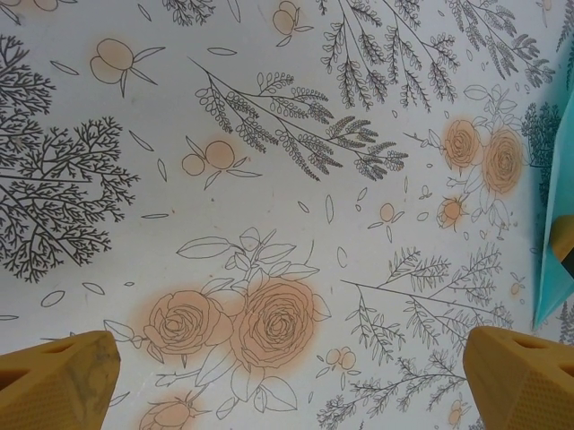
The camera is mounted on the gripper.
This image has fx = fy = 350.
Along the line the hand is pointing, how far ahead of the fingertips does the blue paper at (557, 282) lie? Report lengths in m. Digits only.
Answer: 0.142
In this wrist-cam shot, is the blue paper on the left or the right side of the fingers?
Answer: right
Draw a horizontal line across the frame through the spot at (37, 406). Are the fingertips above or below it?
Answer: above
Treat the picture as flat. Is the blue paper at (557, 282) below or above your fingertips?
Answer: above
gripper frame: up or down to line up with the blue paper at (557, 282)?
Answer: down
